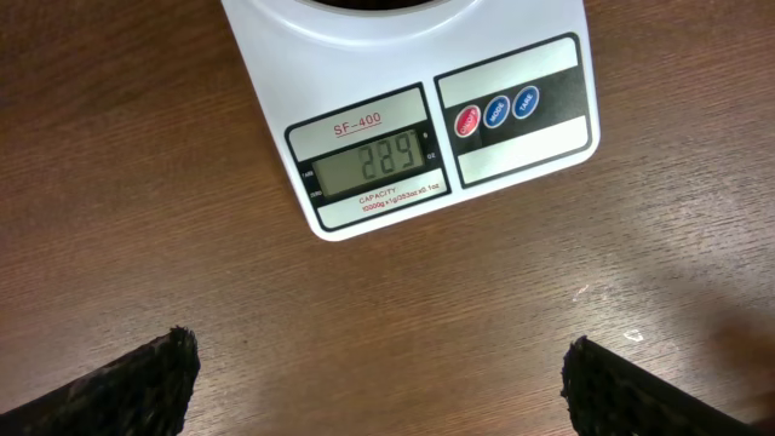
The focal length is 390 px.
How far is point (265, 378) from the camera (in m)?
0.234
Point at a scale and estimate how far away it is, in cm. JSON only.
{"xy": [429, 101], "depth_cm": 18.3}
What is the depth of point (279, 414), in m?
0.239
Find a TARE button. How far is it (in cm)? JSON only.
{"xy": [526, 101], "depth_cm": 18.6}
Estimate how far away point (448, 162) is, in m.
0.193
